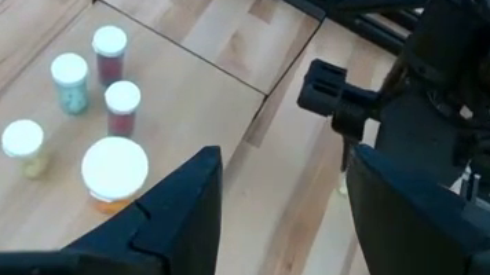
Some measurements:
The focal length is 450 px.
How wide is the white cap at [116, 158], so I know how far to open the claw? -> Just about 1.8in.
